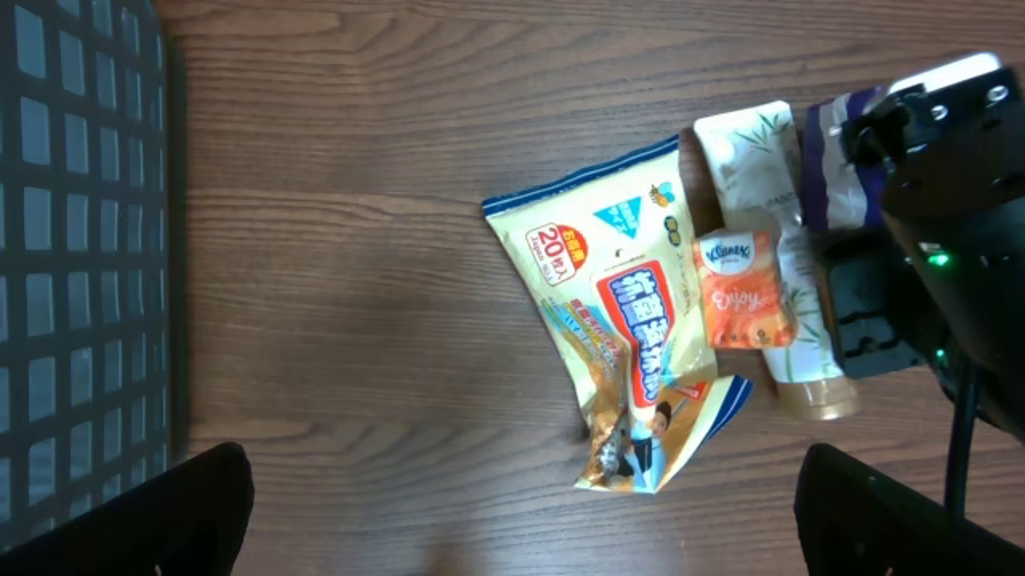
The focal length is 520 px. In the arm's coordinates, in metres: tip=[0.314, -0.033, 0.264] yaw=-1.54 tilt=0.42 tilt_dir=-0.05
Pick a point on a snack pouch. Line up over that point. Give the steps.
Snack pouch: pixel (596, 229)
Going straight down, the gripper lands at: (498, 323)
Error right in the image ≈ 0.061 m
Error up in the image ≈ 0.064 m
Image right, in the arm's axes = (cos(yaw), sin(yaw)) = (cos(-1.54), sin(-1.54)) = (0.031, -1.000)
Image up, in the arm's axes = (-sin(yaw), cos(yaw)) = (1.000, 0.031)
Move = error right * image right + error up * image up = 0.061 * (0.031, -1.000) + 0.064 * (1.000, 0.031) = (0.066, -0.059) m
New position = tip + move = (0.314, -0.033) + (0.066, -0.059) = (0.380, -0.092) m
Distance to move = sqrt(0.066^2 + (-0.059)^2) = 0.089 m
Lined up already (within 0.02 m)? 0.089 >= 0.02, so no
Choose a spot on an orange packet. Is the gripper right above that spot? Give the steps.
Orange packet: pixel (748, 322)
Going straight down, the gripper lands at: (498, 323)
Error right in the image ≈ 0.154 m
Error up in the image ≈ 0.007 m
Image right, in the arm's axes = (cos(yaw), sin(yaw)) = (cos(-1.54), sin(-1.54)) = (0.031, -1.000)
Image up, in the arm's axes = (-sin(yaw), cos(yaw)) = (1.000, 0.031)
Move = error right * image right + error up * image up = 0.154 * (0.031, -1.000) + 0.007 * (1.000, 0.031) = (0.012, -0.154) m
New position = tip + move = (0.314, -0.033) + (0.012, -0.154) = (0.326, -0.187) m
Distance to move = sqrt(0.012^2 + (-0.154)^2) = 0.154 m
Lined up (within 0.02 m)? 0.154 >= 0.02, so no
